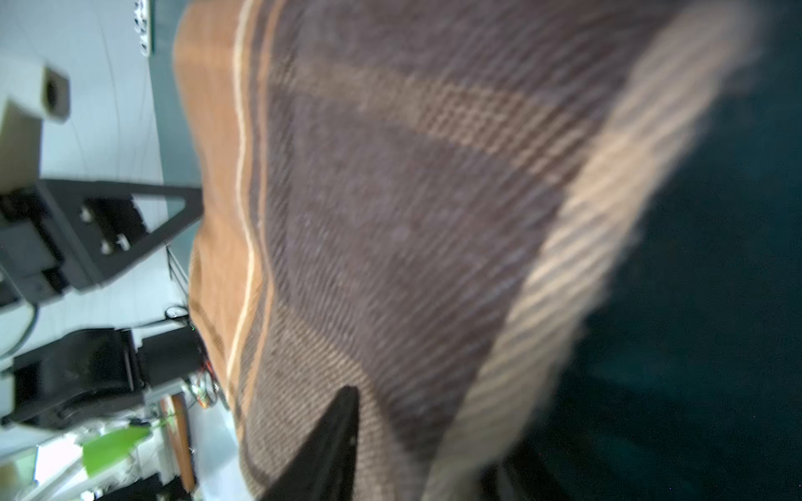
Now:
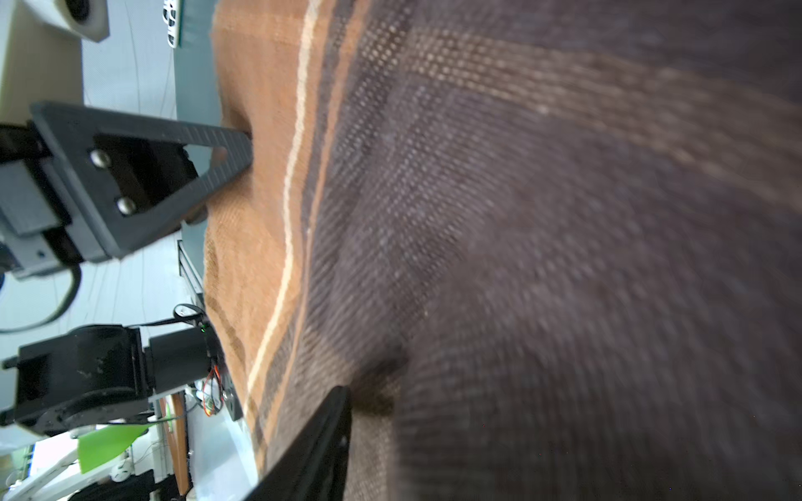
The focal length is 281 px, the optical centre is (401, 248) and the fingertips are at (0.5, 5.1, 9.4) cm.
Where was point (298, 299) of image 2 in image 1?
[262, 286]
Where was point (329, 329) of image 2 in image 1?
[294, 300]
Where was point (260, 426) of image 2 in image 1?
[239, 404]
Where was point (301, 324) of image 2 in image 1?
[270, 304]
